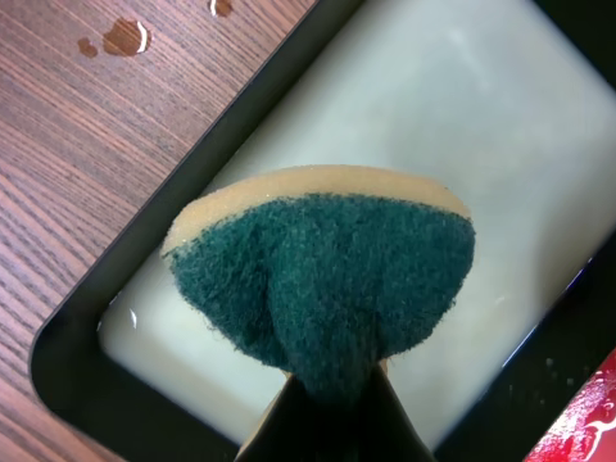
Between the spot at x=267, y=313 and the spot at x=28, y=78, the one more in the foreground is the spot at x=267, y=313.
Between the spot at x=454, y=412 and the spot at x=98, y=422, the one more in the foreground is the spot at x=98, y=422.
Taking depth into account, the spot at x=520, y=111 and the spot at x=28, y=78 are 221mm apart.
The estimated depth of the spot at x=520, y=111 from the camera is 196mm.
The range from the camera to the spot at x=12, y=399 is 195mm.
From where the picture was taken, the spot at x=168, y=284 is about 191mm away.
